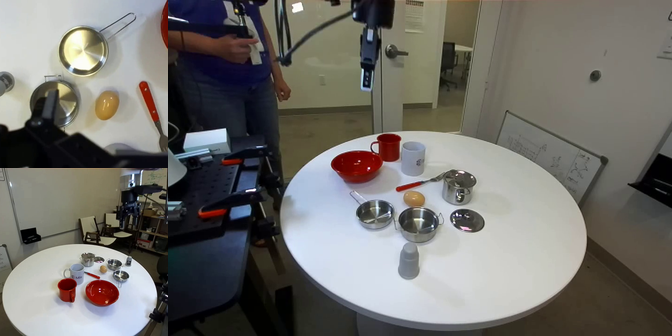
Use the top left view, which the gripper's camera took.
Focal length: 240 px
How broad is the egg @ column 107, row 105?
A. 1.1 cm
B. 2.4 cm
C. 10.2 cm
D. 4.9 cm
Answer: D
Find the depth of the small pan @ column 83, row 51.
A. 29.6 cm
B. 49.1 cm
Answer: B
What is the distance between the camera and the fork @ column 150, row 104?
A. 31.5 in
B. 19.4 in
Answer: B
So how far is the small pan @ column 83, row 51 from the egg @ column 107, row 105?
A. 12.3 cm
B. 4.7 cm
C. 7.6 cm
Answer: A
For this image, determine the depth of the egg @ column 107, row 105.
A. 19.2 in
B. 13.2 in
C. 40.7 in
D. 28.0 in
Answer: A
